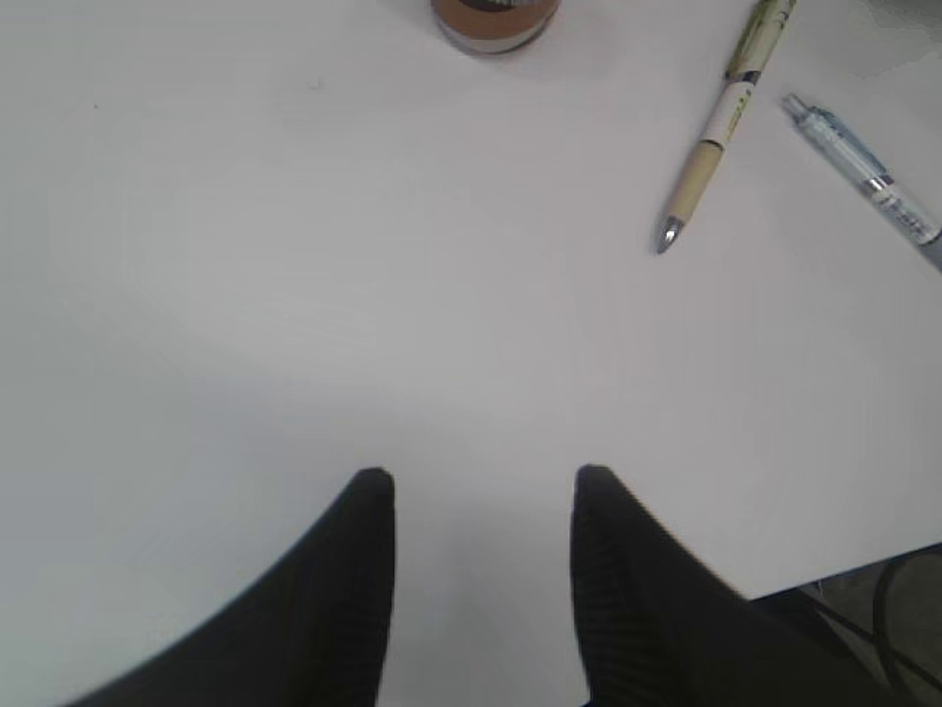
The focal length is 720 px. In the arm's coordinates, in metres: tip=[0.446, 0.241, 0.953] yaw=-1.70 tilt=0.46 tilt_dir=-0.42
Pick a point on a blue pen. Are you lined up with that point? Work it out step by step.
Blue pen: pixel (872, 180)
Going straight down, the gripper lands at: (415, 435)
Error right in the image ≈ 0.213 m
Error up in the image ≈ 0.118 m
Image right, in the arm's axes = (cos(yaw), sin(yaw)) = (cos(-1.70), sin(-1.70)) = (-0.129, -0.992)
Image up, in the arm's axes = (-sin(yaw), cos(yaw)) = (0.992, -0.129)
Move = error right × image right + error up × image up = 0.213 × (-0.129, -0.992) + 0.118 × (0.992, -0.129) = (0.090, -0.227) m
Target = tip + move = (0.446, 0.241) + (0.090, -0.227) = (0.536, 0.014) m
Length of the move = √(0.090² + (-0.227)²) = 0.244 m
Lined up (within 0.02 m)? 0.244 ≥ 0.02, so no
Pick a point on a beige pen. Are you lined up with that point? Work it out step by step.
Beige pen: pixel (723, 127)
Going straight down, the gripper lands at: (415, 435)
Error right in the image ≈ 0.137 m
Error up in the image ≈ 0.139 m
Image right, in the arm's axes = (cos(yaw), sin(yaw)) = (cos(-1.70), sin(-1.70)) = (-0.129, -0.992)
Image up, in the arm's axes = (-sin(yaw), cos(yaw)) = (0.992, -0.129)
Move = error right × image right + error up × image up = 0.137 × (-0.129, -0.992) + 0.139 × (0.992, -0.129) = (0.120, -0.154) m
Target = tip + move = (0.446, 0.241) + (0.120, -0.154) = (0.566, 0.087) m
Length of the move = √(0.120² + (-0.154)²) = 0.195 m
Lined up (within 0.02 m)? 0.195 ≥ 0.02, so no
